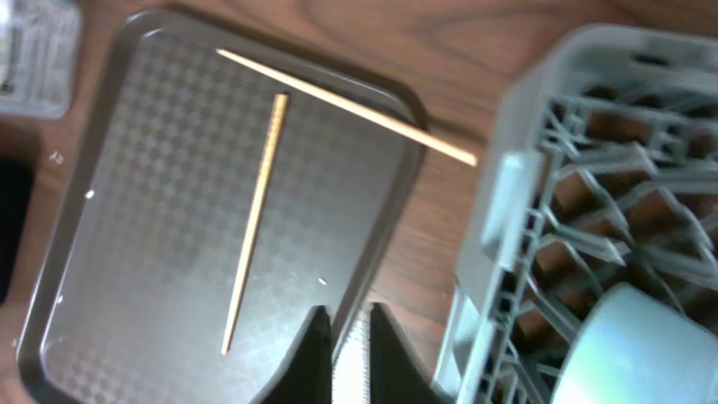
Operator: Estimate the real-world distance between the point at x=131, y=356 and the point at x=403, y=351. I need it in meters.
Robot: Just about 0.391 m.
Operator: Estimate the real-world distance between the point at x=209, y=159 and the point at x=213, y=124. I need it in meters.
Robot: Just about 0.033 m.
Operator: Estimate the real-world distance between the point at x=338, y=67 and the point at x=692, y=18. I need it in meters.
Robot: Just about 0.261 m.
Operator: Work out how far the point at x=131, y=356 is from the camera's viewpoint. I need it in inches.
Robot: It's roughly 14.1 in from the lens.
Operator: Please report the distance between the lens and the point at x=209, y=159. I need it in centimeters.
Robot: It's 33.2 cm away.
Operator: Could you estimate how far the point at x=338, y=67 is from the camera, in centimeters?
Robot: Somewhere near 30.7 cm.
